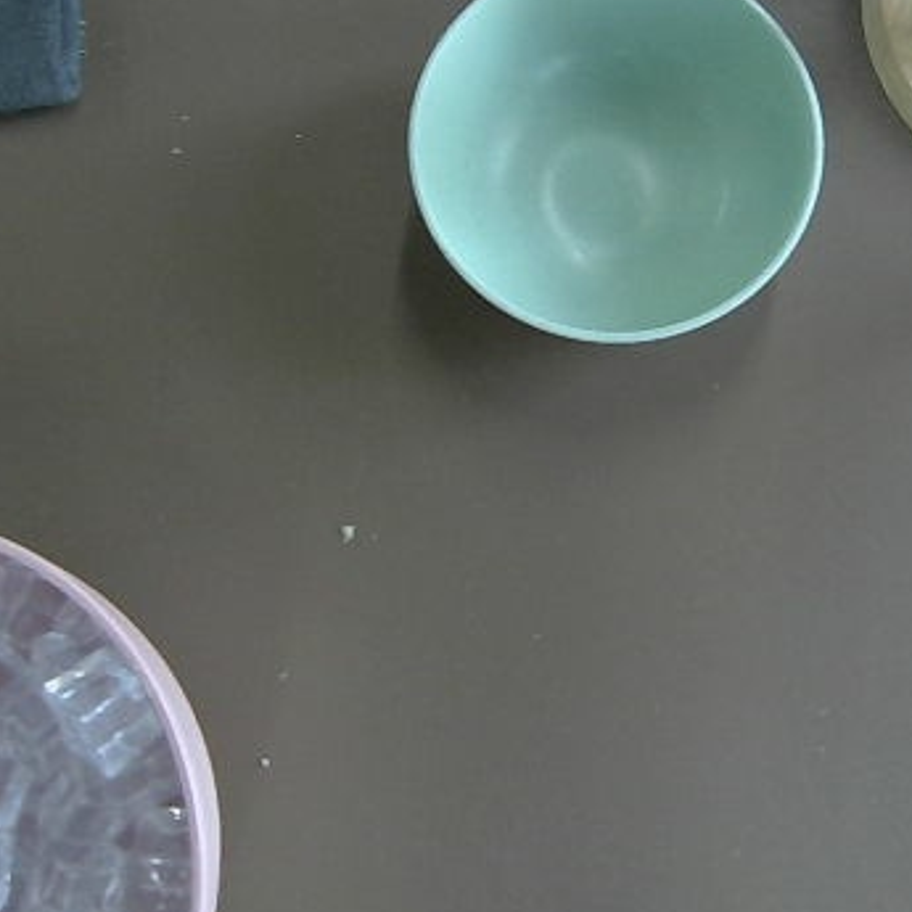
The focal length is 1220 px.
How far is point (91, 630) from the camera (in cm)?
34.3
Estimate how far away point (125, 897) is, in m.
0.345
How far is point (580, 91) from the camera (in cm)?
44.3
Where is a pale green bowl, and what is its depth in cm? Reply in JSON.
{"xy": [614, 138], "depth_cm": 44.7}
